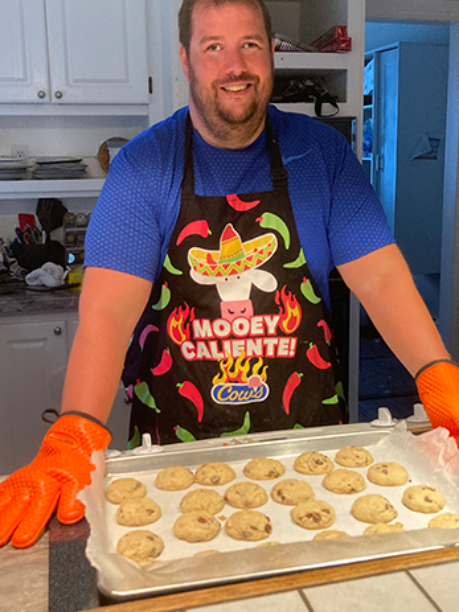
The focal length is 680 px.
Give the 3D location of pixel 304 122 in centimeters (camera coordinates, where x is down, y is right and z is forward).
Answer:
(-45, 18, 165)

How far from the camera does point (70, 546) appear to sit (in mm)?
930

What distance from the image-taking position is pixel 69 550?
921 mm

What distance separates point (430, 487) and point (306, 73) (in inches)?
87.5

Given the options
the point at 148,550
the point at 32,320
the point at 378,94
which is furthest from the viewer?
the point at 378,94

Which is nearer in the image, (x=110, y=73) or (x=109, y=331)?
(x=109, y=331)

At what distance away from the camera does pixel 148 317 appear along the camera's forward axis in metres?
1.59

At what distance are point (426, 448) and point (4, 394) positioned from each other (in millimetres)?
2049

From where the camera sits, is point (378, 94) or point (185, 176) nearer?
point (185, 176)

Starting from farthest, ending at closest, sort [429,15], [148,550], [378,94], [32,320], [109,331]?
1. [378,94]
2. [429,15]
3. [32,320]
4. [109,331]
5. [148,550]

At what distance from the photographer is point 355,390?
3049 mm

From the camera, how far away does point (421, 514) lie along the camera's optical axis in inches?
40.1

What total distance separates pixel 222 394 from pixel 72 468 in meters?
0.55

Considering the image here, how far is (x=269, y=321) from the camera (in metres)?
1.55

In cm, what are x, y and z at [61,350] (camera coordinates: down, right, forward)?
(18, -67, 276)

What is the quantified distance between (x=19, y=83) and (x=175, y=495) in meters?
2.23

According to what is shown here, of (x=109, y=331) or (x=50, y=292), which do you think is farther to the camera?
(x=50, y=292)

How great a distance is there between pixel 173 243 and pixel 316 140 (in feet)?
1.39

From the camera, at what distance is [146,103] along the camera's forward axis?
294 cm

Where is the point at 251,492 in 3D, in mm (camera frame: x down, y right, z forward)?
(289, 35, 1074)

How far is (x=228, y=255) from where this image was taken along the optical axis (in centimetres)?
155

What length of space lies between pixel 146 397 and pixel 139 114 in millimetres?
1751

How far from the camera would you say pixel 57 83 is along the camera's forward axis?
2.83 metres
